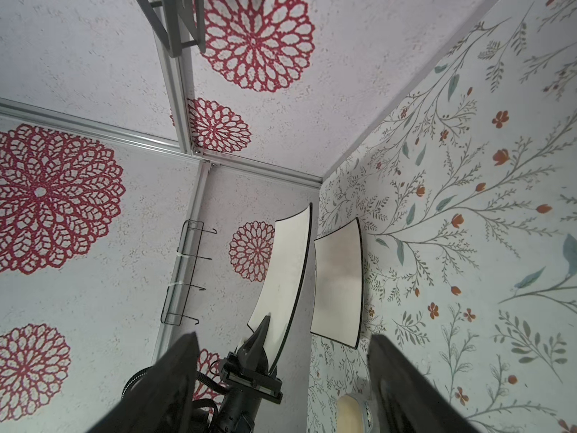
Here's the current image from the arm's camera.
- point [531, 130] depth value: 0.23 metres
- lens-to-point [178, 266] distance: 0.63 metres
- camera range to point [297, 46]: 0.41 metres
